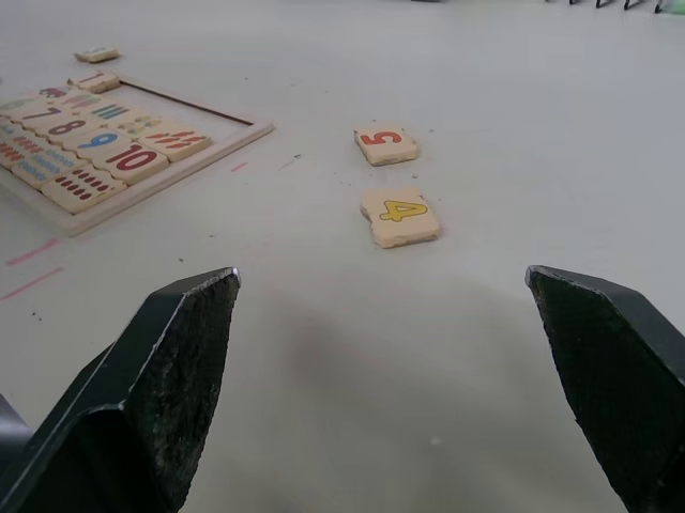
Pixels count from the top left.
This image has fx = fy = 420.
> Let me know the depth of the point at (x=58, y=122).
Roughly 26.6 cm from the viewpoint.
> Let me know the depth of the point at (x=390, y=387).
Roughly 12.1 cm from the viewpoint.
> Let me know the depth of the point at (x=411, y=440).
Roughly 10.9 cm from the viewpoint.
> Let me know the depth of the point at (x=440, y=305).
Roughly 14.4 cm from the viewpoint.
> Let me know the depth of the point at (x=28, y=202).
Roughly 20.4 cm from the viewpoint.
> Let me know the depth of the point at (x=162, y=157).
Roughly 22.4 cm from the viewpoint.
